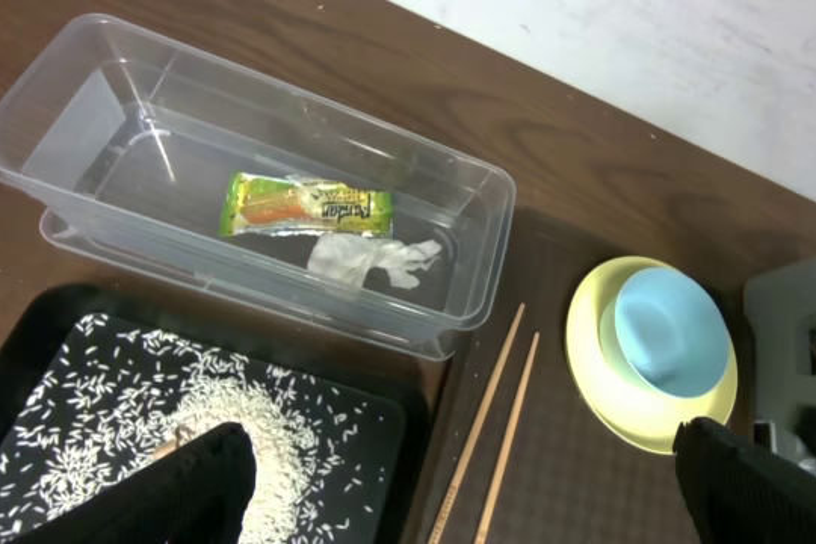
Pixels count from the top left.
the round yellow plate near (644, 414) L/R of the gripper = Right
the snack wrapper L/R of the gripper = Left
the light blue bowl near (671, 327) L/R of the gripper = Right
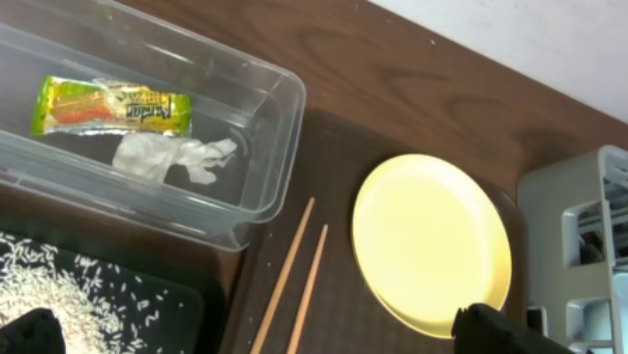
the snack wrapper L/R of the gripper = Left
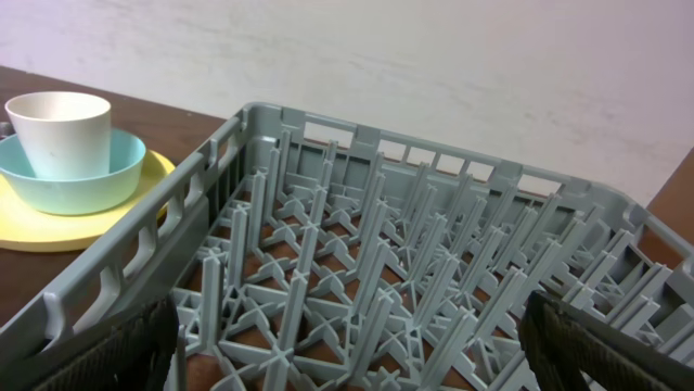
the white cup L/R of the gripper = Left
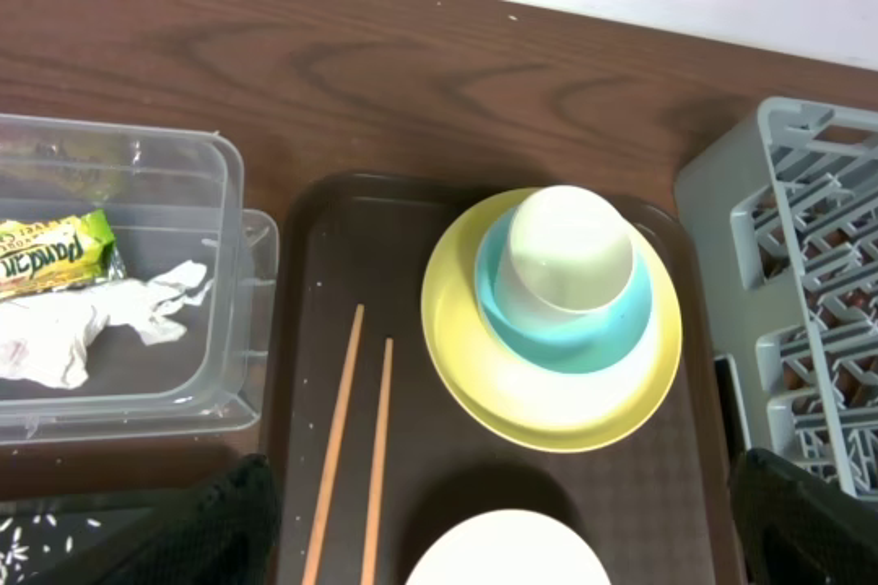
the white napkin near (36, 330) L/R of the gripper = Left
